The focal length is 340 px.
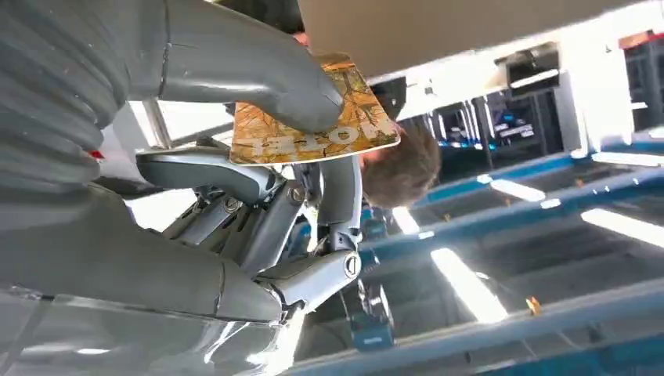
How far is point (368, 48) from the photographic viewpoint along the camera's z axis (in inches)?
11.17

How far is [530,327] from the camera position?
2204 mm

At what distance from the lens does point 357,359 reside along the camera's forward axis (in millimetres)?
2281

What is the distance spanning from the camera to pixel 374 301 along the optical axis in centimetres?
220.3

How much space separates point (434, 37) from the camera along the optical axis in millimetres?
278

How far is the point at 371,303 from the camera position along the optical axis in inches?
87.07

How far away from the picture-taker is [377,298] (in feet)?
7.245

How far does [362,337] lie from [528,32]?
2.142 metres

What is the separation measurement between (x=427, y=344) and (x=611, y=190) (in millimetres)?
3388

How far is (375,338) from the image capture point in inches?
82.61

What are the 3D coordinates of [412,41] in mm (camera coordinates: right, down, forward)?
(66, -124, 280)

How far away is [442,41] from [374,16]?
0.202 feet

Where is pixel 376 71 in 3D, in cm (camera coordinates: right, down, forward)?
(3.6, -9.8, 28.0)

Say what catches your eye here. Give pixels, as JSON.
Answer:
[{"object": "card", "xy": [355, 119]}]
